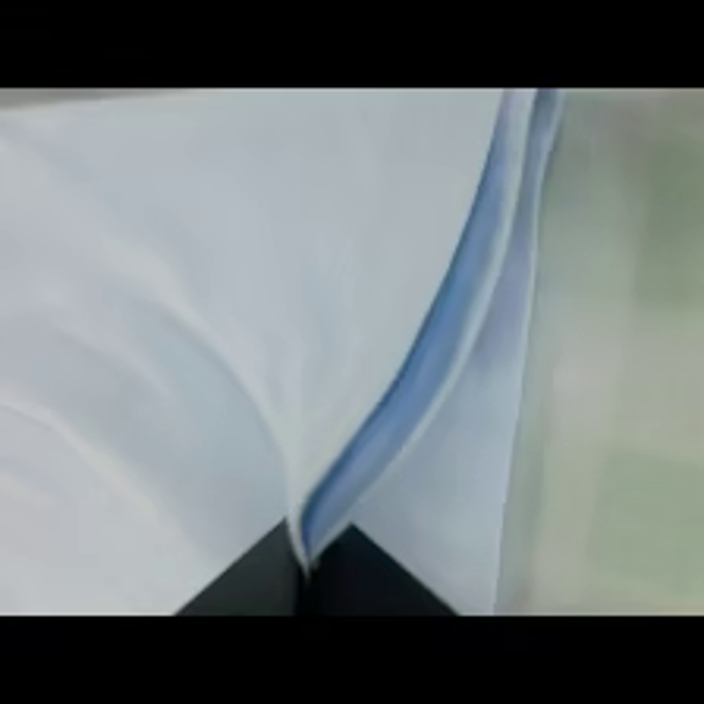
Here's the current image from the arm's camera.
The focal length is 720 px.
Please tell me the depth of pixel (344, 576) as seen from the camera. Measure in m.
The depth is 0.152 m.
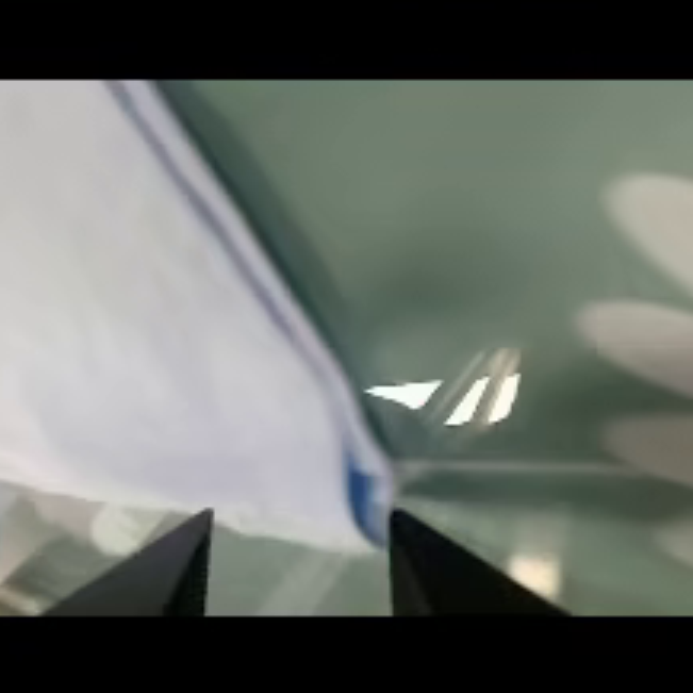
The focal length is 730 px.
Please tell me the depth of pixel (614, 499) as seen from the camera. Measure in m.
The depth is 0.150 m.
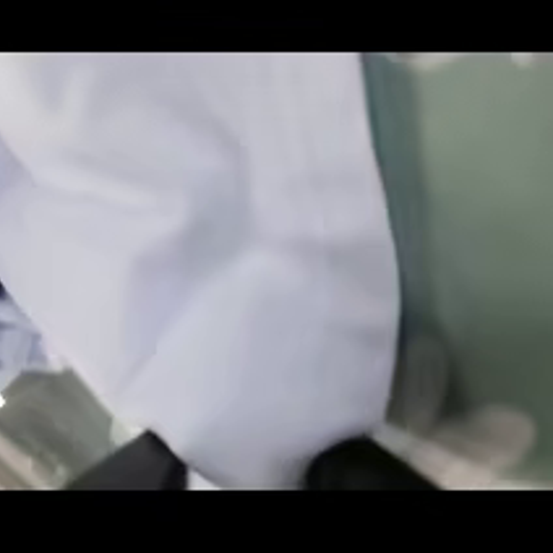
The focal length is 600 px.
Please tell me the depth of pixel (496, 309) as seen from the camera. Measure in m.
The depth is 0.124 m.
